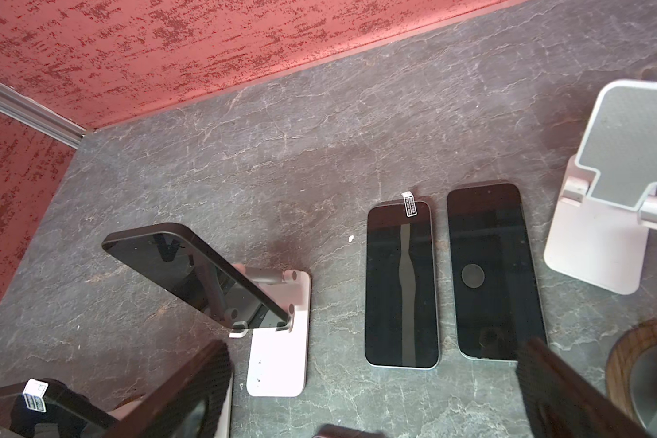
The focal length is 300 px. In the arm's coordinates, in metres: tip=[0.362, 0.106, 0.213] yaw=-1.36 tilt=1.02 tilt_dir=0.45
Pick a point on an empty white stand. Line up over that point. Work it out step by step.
Empty white stand: at (639, 150)
Spot straight below the gripper: (451, 361)
Gap right in the picture ≈ 0.150 m
Gap up in the picture ≈ 0.113 m
Picture right, in the arm's axes = (cos(yaw), sin(yaw)) = (cos(-1.36), sin(-1.36)) = (0.209, -0.978)
Picture up, in the arm's axes = (-sin(yaw), cos(yaw)) = (0.978, 0.209)
Move = gap right * picture right + gap up * picture up = 0.150 * (0.209, -0.978) + 0.113 * (0.978, 0.209) = (0.142, -0.123) m
Goal = tip + move = (0.362, 0.106) + (0.142, -0.123) = (0.504, -0.017) m
Length of the move = sqrt(0.142^2 + (-0.123)^2) = 0.188 m
Lined up already (within 0.02 m)? 0.188 >= 0.02, so no
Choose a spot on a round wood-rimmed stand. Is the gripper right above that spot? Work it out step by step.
Round wood-rimmed stand: at (625, 344)
Spot straight below the gripper: (451, 361)
Gap right in the picture ≈ 0.129 m
Gap up in the picture ≈ 0.008 m
Picture right, in the arm's axes = (cos(yaw), sin(yaw)) = (cos(-1.36), sin(-1.36)) = (0.209, -0.978)
Picture up, in the arm's axes = (-sin(yaw), cos(yaw)) = (0.978, 0.209)
Move = gap right * picture right + gap up * picture up = 0.129 * (0.209, -0.978) + 0.008 * (0.978, 0.209) = (0.035, -0.124) m
Goal = tip + move = (0.362, 0.106) + (0.035, -0.124) = (0.397, -0.018) m
Length of the move = sqrt(0.035^2 + (-0.124)^2) = 0.129 m
Lined up (within 0.02 m)? 0.129 >= 0.02, so no
